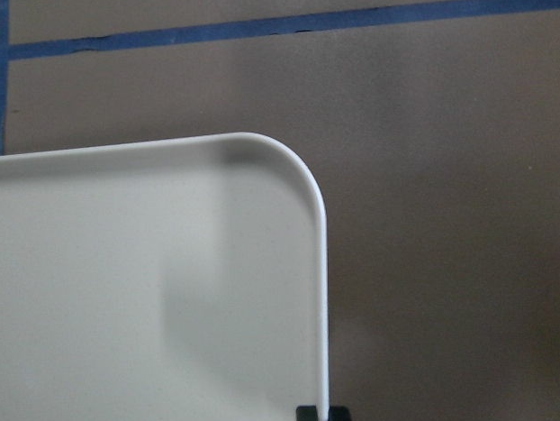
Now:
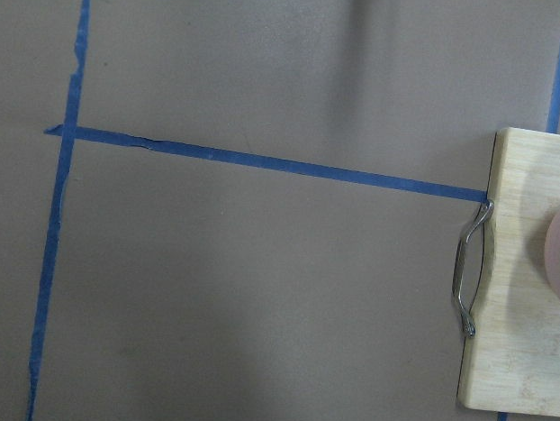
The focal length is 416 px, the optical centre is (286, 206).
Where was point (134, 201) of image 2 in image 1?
[85, 121]
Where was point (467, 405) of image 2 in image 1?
out of view
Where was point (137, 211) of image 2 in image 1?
[90, 133]
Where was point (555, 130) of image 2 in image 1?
out of view
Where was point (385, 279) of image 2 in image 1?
[468, 159]
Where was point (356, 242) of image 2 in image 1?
[407, 111]
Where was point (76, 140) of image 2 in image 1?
[10, 62]
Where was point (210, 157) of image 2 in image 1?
[172, 40]
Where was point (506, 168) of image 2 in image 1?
out of view
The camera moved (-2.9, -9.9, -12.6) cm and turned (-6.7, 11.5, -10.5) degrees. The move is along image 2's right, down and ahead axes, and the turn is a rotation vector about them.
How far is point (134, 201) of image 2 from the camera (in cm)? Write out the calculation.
Same point in image 1: (85, 121)
Lens distortion: small
Corrected for the turn = (85, 121) rotated by (6.7, -11.5, 10.5) degrees = (-13, 4)
Parallax in y = 4 − 201 = -197 px
Pixels from centre = 4 − 206 = -202 px
Depth = (focal length × move down − pixels from centre × move ahead) / parallax = (416 × (-9.9) − (-202) × (-12.6)) / (-197) = (-4118.4 − 2545.2) / (-197) = -6663.6 / (-197) = 33.8 cm
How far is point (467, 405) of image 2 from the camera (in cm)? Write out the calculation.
Same point in image 1: out of view, so can't triangulate
Depth by eye ≈ 35.1 cm
